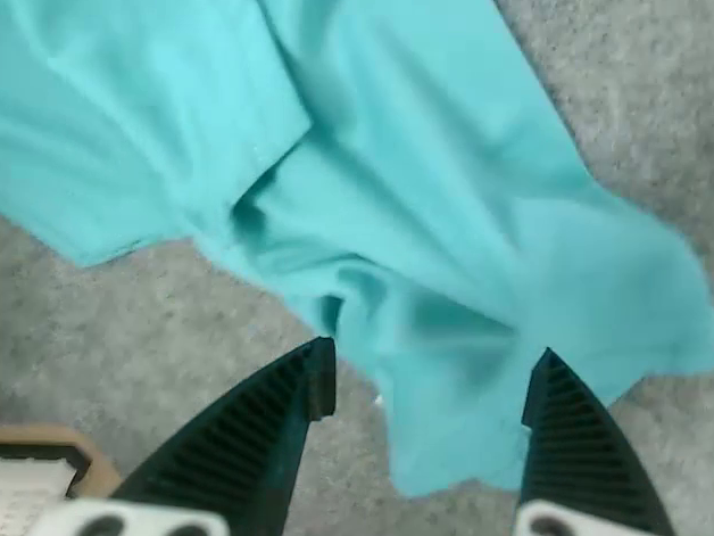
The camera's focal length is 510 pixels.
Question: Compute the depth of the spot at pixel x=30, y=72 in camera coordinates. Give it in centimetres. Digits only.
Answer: 18.0

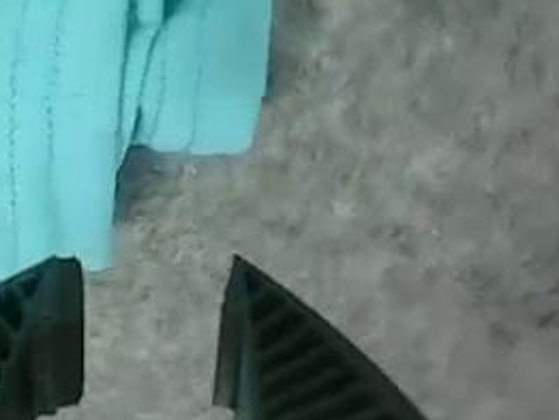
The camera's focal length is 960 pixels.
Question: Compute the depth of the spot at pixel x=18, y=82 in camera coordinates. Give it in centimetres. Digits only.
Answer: 17.6

